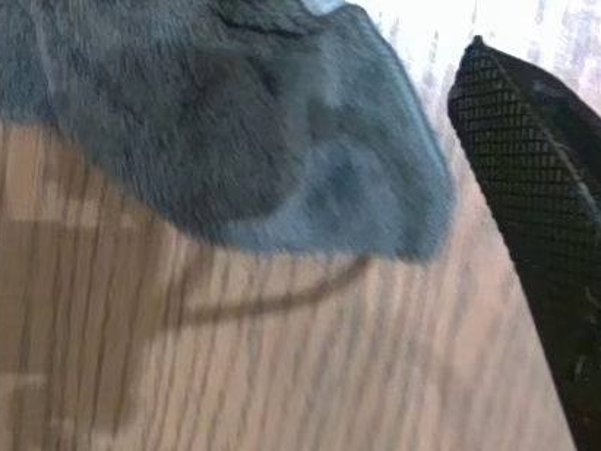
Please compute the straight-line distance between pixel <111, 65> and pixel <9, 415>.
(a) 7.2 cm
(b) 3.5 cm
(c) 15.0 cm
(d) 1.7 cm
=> c
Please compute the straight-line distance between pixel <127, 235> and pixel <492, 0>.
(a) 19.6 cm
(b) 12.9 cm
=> b
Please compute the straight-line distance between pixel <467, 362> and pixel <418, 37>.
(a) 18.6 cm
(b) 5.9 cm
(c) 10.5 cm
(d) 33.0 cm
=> c
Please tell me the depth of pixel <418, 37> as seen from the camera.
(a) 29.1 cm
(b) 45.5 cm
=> a
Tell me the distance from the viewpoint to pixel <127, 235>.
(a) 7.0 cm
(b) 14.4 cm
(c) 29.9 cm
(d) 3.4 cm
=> c
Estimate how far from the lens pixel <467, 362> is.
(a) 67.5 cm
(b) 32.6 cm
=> b
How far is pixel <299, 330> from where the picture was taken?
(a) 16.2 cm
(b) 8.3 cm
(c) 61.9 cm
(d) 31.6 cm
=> d
